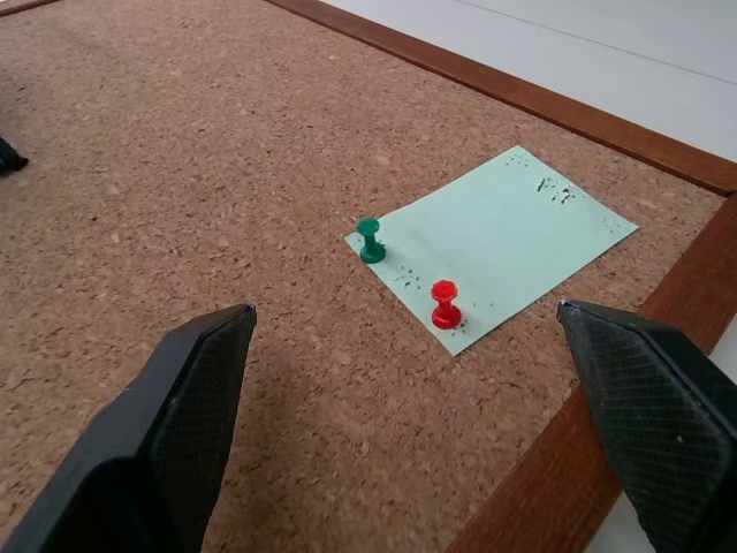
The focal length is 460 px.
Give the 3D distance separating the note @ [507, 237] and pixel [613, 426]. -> 0.067 metres
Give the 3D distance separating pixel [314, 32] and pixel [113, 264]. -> 0.166 metres
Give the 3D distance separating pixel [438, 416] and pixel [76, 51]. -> 0.254 metres
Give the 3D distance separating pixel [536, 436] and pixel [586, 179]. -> 0.095 metres
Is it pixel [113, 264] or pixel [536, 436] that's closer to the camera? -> pixel [536, 436]
